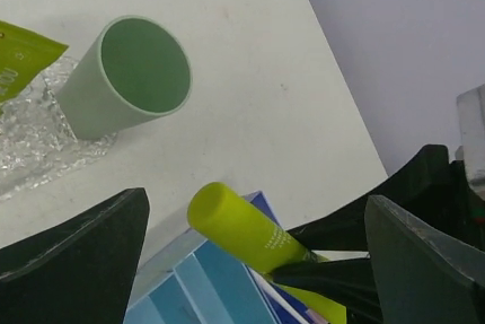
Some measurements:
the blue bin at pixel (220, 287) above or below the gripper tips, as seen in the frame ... below
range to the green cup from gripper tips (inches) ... 13
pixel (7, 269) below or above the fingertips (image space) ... below
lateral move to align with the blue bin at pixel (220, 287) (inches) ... 2 left
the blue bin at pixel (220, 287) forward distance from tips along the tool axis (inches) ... 5
